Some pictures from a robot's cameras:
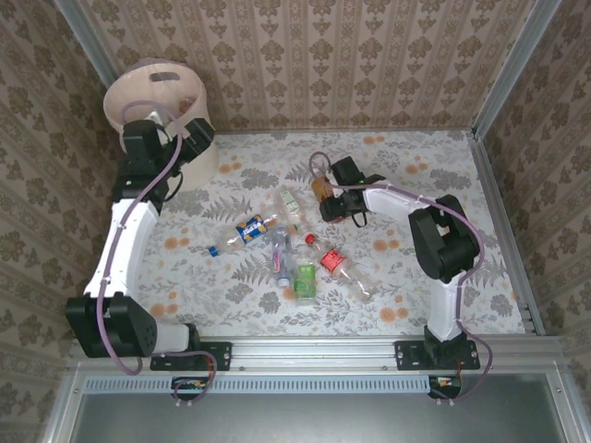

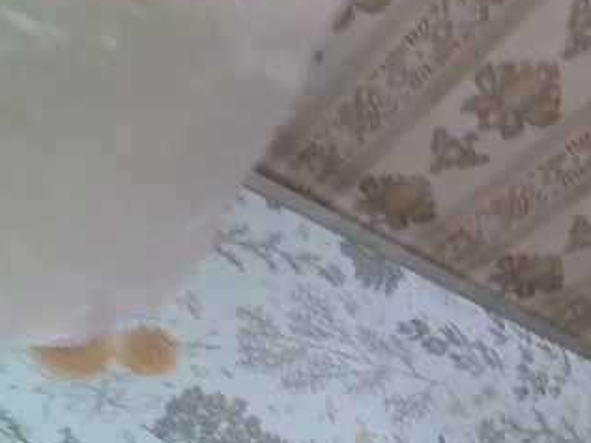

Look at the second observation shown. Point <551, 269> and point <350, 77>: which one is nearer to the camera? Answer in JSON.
{"result": "point <350, 77>"}
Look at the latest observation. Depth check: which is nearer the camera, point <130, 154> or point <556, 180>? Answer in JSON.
{"result": "point <130, 154>"}
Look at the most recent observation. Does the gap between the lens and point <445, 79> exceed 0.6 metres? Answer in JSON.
{"result": false}
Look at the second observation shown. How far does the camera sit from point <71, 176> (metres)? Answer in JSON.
{"result_m": 0.152}
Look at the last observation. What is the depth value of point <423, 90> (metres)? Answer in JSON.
{"result_m": 0.483}
